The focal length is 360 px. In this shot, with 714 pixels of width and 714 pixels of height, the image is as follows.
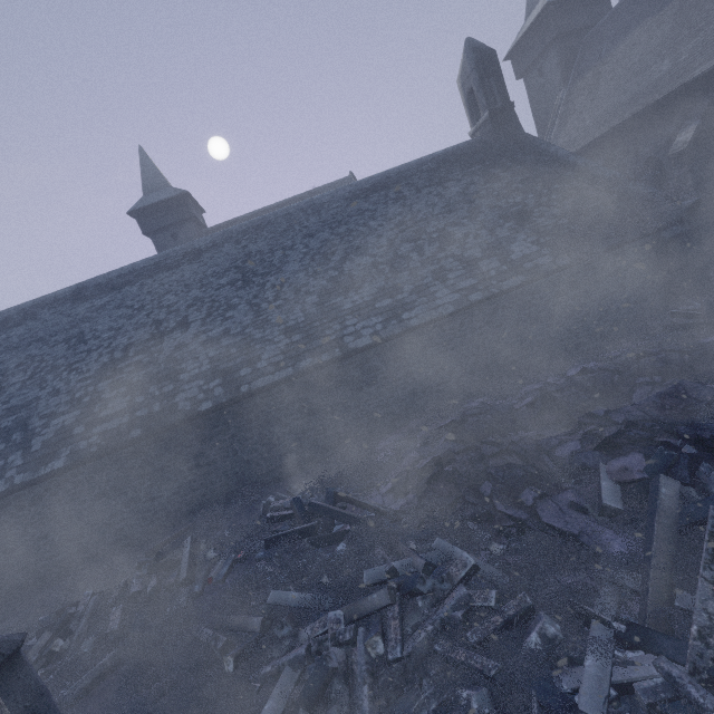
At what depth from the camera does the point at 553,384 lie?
8.89m

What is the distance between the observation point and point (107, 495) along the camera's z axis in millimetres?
10055

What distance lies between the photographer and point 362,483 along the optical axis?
27.8 ft

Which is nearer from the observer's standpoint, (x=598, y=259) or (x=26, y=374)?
(x=598, y=259)

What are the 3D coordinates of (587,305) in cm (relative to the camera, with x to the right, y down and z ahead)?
(735, -166, 1139)

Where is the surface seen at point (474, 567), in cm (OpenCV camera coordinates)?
(152, 272, 461)

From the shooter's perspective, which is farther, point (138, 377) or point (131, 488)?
point (138, 377)

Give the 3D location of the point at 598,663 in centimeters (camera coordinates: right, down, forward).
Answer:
(229, 291, 339)

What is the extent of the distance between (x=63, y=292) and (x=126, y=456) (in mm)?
9550

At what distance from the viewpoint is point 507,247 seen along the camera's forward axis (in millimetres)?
11891

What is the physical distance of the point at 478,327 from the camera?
11.0 meters

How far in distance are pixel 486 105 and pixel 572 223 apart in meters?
8.15

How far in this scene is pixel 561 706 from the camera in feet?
10.4

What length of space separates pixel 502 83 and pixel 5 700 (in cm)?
2208

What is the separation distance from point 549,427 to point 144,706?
795 cm

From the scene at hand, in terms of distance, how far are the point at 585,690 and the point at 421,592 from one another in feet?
5.65

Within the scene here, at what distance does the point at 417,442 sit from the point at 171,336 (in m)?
8.91

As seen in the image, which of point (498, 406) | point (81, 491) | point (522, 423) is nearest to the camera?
point (522, 423)

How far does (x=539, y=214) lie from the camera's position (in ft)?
41.3

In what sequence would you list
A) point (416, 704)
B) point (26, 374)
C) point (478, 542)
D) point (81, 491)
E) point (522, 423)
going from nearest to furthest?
1. point (416, 704)
2. point (478, 542)
3. point (522, 423)
4. point (81, 491)
5. point (26, 374)

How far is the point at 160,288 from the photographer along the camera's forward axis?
1421 centimetres

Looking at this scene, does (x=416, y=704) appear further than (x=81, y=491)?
No

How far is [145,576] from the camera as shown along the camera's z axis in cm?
792
